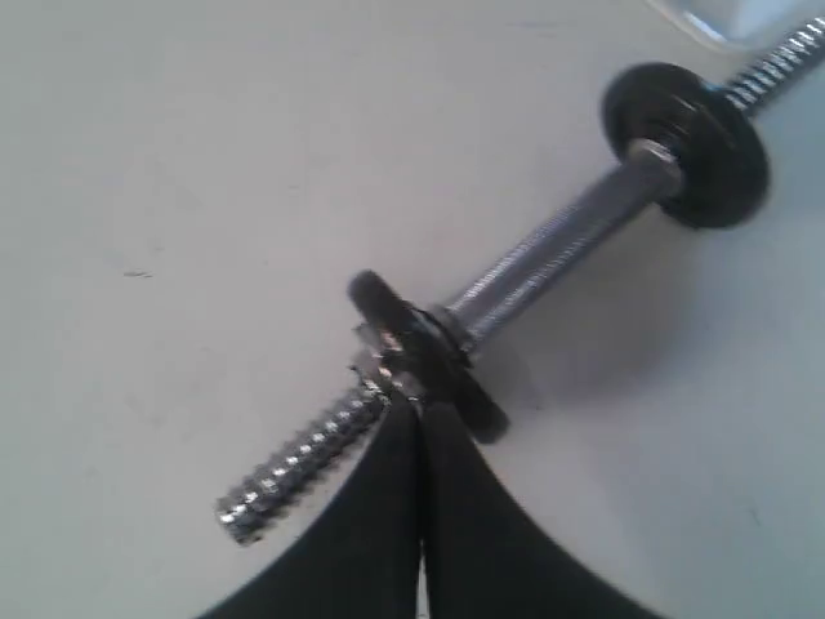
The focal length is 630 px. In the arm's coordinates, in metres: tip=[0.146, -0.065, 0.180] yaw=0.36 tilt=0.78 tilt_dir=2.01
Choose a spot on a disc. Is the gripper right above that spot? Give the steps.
Disc: pixel (432, 368)
Going straight down, the gripper lands at: (440, 516)
Error right in the image ≈ -0.001 m
Error up in the image ≈ 0.043 m
Image right, in the arm's axes = (cos(yaw), sin(yaw)) = (cos(0.36), sin(0.36)) = (0.936, 0.352)
Image up, in the arm's axes = (-sin(yaw), cos(yaw)) = (-0.352, 0.936)
Move = error right × image right + error up × image up = -0.001 × (0.936, 0.352) + 0.043 × (-0.352, 0.936) = (-0.016, 0.040) m
New position = tip + move = (0.146, -0.065) + (-0.016, 0.040) = (0.130, -0.025) m
Distance to move = √((-0.016)² + 0.040²) = 0.043 m
Lined up (within 0.02 m)? 0.043 ≥ 0.02, so no
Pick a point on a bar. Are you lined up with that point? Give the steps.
Bar: pixel (543, 257)
Going straight down, the gripper lands at: (440, 516)
Error right in the image ≈ 0.045 m
Error up in the image ≈ 0.099 m
Image right, in the arm's axes = (cos(yaw), sin(yaw)) = (cos(0.36), sin(0.36)) = (0.936, 0.352)
Image up, in the arm's axes = (-sin(yaw), cos(yaw)) = (-0.352, 0.936)
Move = error right × image right + error up × image up = 0.045 × (0.936, 0.352) + 0.099 × (-0.352, 0.936) = (0.007, 0.109) m
New position = tip + move = (0.146, -0.065) + (0.007, 0.109) = (0.153, 0.044) m
Distance to move = √(0.007² + 0.109²) = 0.109 m
Lined up (within 0.02 m)? 0.109 ≥ 0.02, so no
